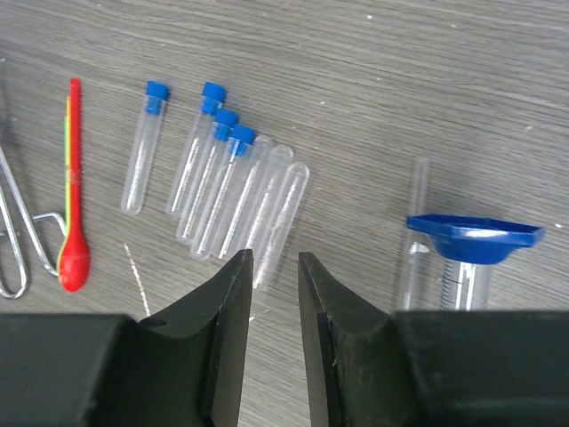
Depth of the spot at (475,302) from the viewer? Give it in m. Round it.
0.16 meters
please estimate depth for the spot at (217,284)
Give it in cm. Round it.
10 centimeters
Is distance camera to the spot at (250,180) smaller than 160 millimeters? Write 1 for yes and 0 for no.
0
